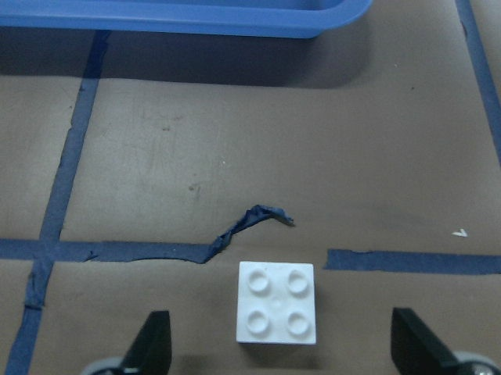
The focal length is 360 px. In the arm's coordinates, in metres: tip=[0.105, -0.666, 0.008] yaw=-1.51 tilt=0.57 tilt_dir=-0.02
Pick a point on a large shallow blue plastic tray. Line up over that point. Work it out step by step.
Large shallow blue plastic tray: at (290, 19)
Where the gripper would land: (278, 318)
Offset right in the image: about 0.010 m
Offset up in the image: about 0.146 m
Image right, in the arm's axes = (cos(yaw), sin(yaw)) = (cos(-1.51), sin(-1.51)) = (0.061, -0.998)
Image up, in the arm's axes = (-sin(yaw), cos(yaw)) = (0.998, 0.061)
Move = offset right * image right + offset up * image up = 0.010 * (0.061, -0.998) + 0.146 * (0.998, 0.061) = (0.146, -0.001) m
New position = tip + move = (0.105, -0.666) + (0.146, -0.001) = (0.251, -0.667) m
Distance to move = sqrt(0.146^2 + (-0.001)^2) = 0.146 m
Lined up already (within 0.02 m)? 0.146 >= 0.02, so no
